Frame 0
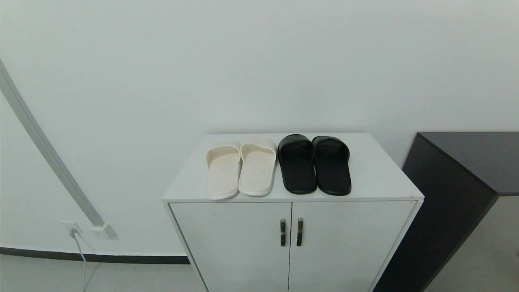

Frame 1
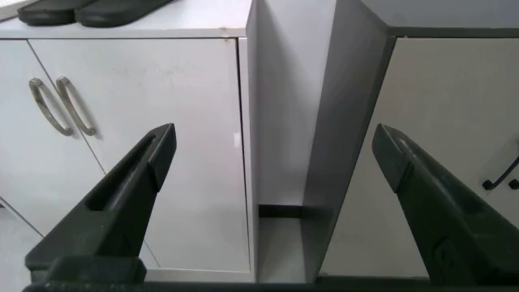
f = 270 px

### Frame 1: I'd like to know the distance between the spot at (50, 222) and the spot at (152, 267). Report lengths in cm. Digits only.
29.1

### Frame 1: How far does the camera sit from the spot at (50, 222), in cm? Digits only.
57.6

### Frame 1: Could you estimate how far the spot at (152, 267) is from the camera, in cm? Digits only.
74.7

